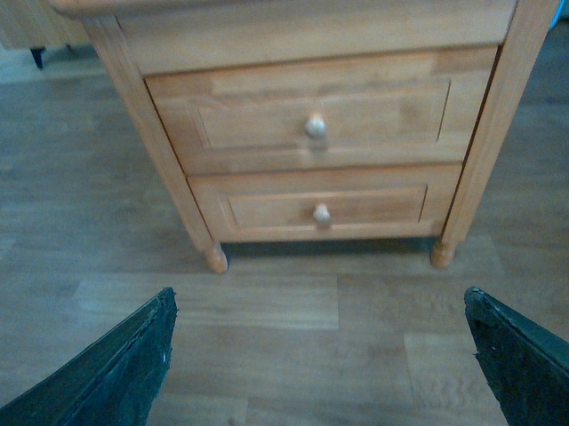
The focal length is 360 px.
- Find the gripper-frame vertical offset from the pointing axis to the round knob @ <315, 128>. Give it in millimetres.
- It's 47 mm down.
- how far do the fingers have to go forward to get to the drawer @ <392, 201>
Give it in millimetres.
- That'd be 380 mm.
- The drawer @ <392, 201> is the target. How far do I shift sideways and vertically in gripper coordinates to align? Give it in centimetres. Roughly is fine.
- The gripper should go 15 cm to the right and 17 cm down.
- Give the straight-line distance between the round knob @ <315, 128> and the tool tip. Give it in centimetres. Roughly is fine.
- I'd put it at 34 cm.
